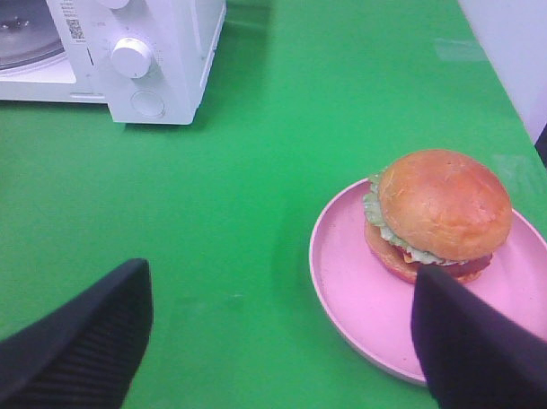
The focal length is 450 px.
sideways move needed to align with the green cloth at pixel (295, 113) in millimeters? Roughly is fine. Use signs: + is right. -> 20
